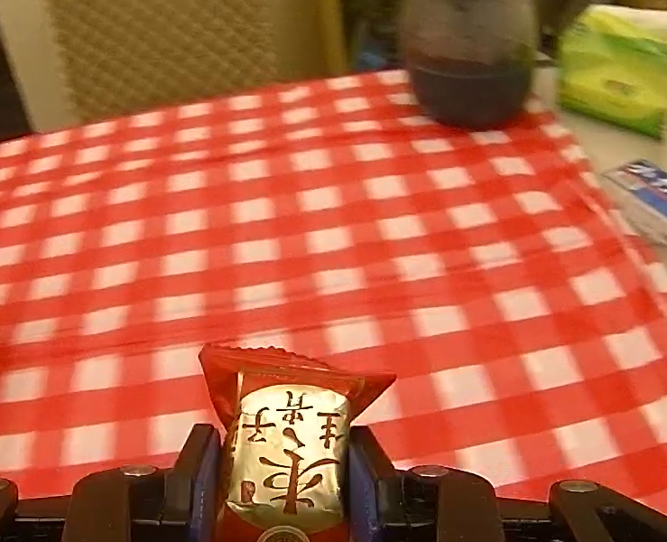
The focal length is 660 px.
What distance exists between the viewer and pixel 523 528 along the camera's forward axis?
88mm

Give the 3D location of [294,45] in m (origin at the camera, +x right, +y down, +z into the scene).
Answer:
(-0.084, -0.516, 1.488)

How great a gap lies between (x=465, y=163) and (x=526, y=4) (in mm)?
162

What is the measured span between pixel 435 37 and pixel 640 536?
564 millimetres

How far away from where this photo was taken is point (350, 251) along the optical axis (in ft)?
1.63

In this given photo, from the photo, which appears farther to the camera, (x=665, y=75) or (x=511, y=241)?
(x=665, y=75)

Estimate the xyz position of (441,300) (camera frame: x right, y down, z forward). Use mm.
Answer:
(72, 19, 444)

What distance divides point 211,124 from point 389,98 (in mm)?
189

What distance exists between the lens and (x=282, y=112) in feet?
2.29

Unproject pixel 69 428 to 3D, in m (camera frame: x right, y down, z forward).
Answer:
(-0.162, 0.098, 0.387)

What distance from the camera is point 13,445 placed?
0.38 metres

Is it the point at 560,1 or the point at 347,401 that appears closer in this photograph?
the point at 347,401

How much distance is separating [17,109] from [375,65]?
227.8 cm

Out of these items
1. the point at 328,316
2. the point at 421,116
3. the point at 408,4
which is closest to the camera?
the point at 328,316

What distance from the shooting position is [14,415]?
398 millimetres

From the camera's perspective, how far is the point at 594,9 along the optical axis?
0.60 metres

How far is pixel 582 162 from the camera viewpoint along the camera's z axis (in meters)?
0.55

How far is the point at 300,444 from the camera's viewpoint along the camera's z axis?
0.430 ft

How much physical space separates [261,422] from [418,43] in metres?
0.53

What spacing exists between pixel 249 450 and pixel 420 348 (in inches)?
11.49

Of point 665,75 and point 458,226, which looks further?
point 665,75

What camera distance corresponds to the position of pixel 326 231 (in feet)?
1.71

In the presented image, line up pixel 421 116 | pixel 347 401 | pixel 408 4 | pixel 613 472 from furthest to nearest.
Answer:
1. pixel 421 116
2. pixel 408 4
3. pixel 613 472
4. pixel 347 401
